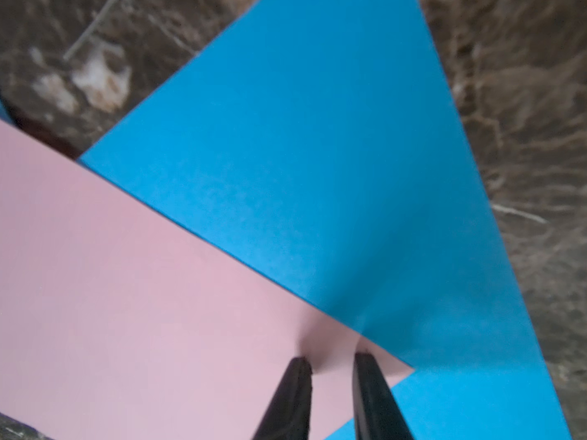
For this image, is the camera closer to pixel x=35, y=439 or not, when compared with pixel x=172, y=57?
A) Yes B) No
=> B) No
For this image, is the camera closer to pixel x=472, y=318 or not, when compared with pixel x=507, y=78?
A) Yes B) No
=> B) No
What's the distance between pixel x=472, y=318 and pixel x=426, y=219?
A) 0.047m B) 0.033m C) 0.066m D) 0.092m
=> B) 0.033m
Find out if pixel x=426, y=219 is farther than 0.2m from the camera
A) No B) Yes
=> A) No
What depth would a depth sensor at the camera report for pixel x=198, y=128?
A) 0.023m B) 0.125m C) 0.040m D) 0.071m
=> D) 0.071m
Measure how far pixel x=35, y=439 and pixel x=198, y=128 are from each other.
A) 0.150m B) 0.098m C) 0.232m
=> C) 0.232m
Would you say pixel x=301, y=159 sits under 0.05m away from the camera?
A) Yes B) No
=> B) No
